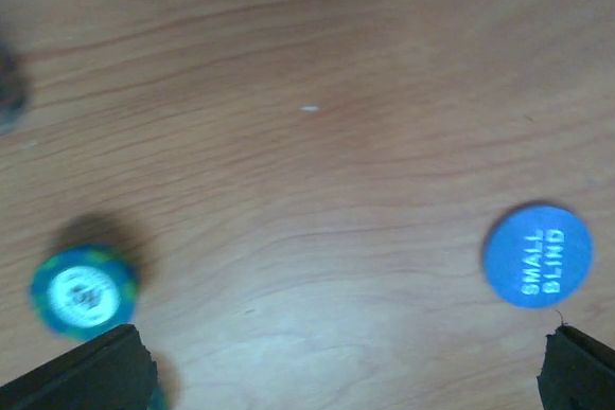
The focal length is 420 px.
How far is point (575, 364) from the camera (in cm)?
7.9
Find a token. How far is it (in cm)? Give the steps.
Position in the image: (538, 251)
Edge pixels: (484, 256), (592, 256)
Size in pixels = 592 - 484 = 108 px
Physical size ≈ 4.7 cm
Distance = focal length · physical size / size in pixels = 420 · 4.7 / 108 = 18.3 cm
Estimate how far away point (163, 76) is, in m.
0.16
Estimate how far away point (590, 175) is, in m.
0.17
